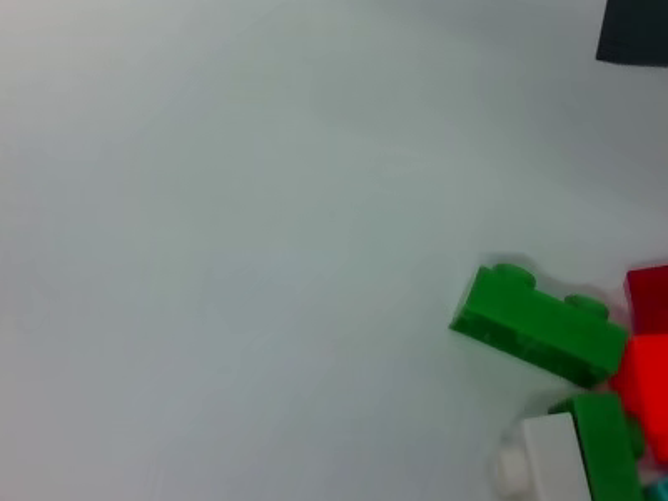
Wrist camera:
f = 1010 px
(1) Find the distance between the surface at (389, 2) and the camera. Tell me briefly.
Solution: Looking through the camera, the surface at (389, 2) is about 23.2cm away.
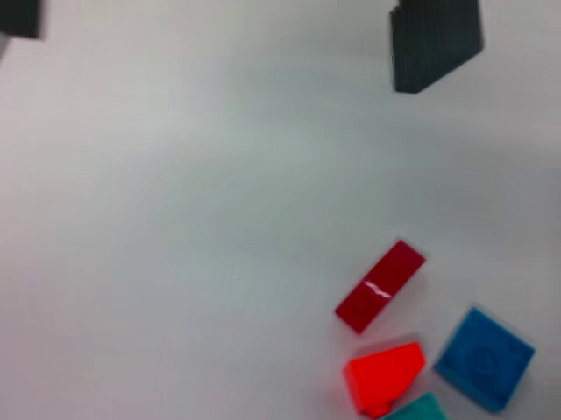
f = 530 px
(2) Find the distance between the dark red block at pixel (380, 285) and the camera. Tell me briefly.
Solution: Looking through the camera, the dark red block at pixel (380, 285) is about 23.9cm away.
